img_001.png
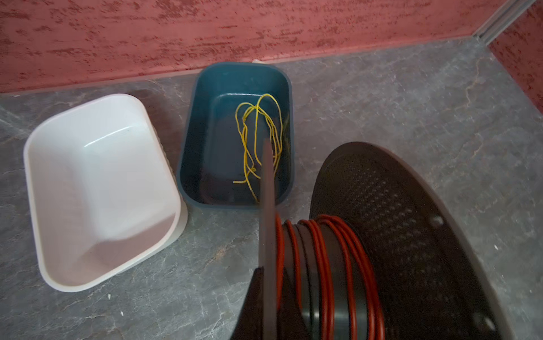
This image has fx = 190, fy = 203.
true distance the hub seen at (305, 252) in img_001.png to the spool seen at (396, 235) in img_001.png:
5.0 centimetres.
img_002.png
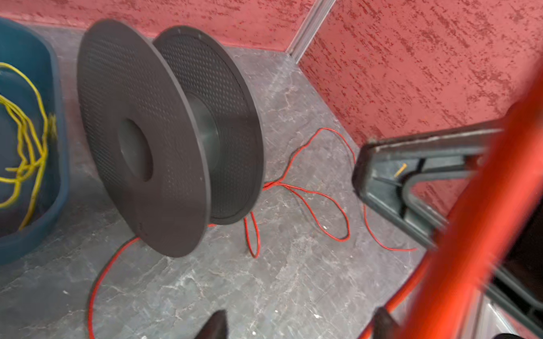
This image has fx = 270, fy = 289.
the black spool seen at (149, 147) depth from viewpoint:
23.4 centimetres.
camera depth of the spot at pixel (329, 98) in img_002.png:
78.9 centimetres.
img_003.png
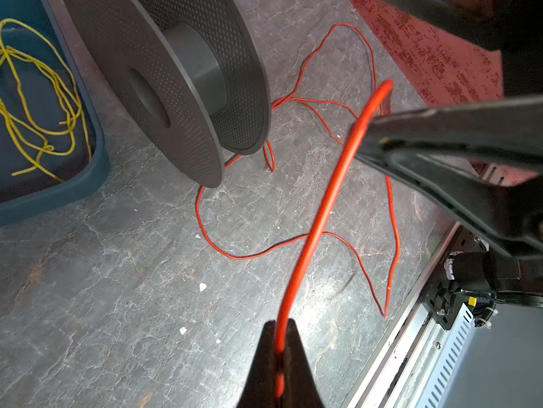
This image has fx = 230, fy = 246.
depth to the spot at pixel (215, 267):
30.2 centimetres.
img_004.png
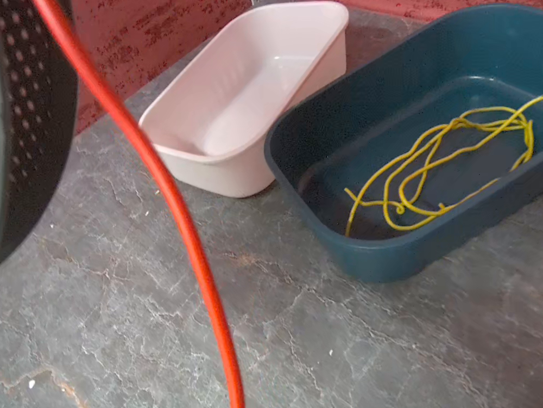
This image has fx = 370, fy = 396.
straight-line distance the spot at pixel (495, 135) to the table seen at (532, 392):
19.1 centimetres.
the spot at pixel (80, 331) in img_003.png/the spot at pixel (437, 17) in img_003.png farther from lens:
The spot at pixel (80, 331) in img_003.png.
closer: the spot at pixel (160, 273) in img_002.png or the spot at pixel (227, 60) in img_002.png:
The spot at pixel (227, 60) in img_002.png.
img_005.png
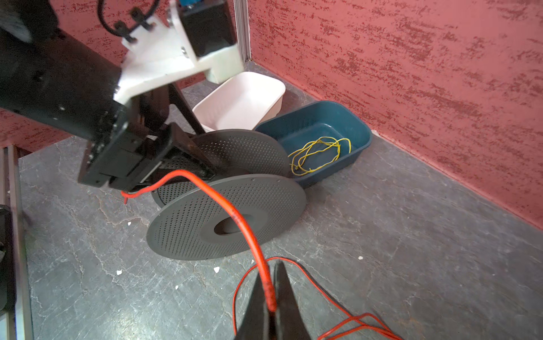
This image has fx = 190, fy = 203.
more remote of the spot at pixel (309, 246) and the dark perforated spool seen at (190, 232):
The spot at pixel (309, 246).
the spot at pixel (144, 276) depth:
30.9 centimetres.
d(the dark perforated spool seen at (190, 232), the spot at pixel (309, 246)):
21.3 centimetres.
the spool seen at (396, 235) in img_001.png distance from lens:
9.3 centimetres.
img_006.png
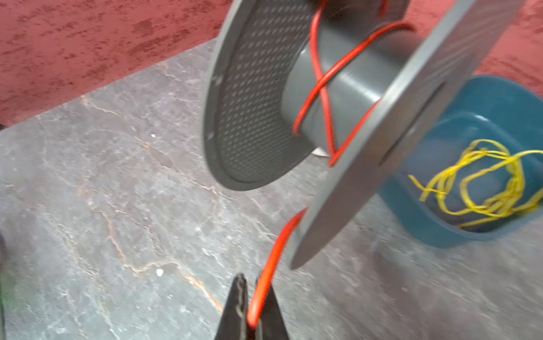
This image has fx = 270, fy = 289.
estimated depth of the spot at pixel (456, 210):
35.4 centimetres.
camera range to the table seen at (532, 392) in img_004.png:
20.8 centimetres.
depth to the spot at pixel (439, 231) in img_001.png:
7.3 centimetres.
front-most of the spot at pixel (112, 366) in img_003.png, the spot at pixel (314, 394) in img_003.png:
The spot at pixel (314, 394) in img_003.png.
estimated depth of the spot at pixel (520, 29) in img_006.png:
41.8 centimetres.
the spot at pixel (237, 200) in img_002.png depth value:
28.9 centimetres.
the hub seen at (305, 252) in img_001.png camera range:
11.8 centimetres.
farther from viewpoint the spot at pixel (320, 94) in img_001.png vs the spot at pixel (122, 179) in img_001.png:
The spot at pixel (320, 94) in img_001.png.
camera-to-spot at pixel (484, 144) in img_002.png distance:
7.0 centimetres.
